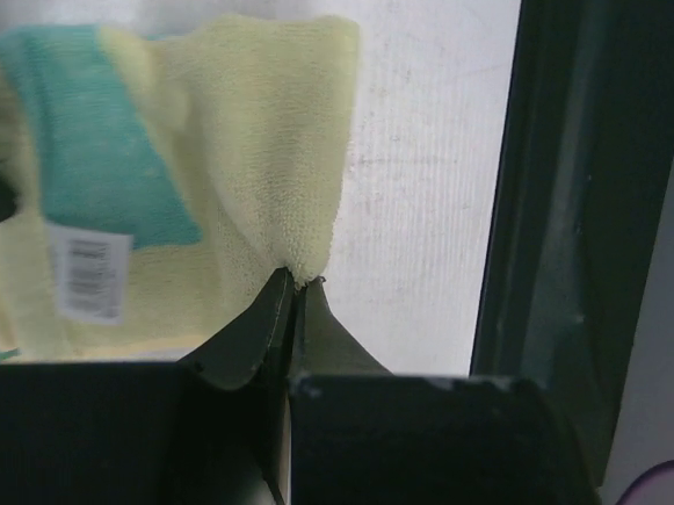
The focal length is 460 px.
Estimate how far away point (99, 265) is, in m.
0.168
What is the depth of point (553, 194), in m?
0.259
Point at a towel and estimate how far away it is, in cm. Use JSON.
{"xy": [173, 165], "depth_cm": 16.5}
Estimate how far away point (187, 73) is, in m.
0.155
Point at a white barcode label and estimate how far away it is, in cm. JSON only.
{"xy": [88, 258], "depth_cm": 16.7}
